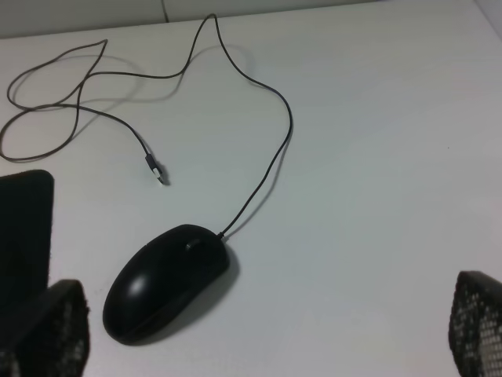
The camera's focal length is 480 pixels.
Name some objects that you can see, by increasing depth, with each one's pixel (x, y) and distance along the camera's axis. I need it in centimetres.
1. black computer mouse: [169, 272], 37.1 cm
2. black mouse pad: [26, 198], 46.6 cm

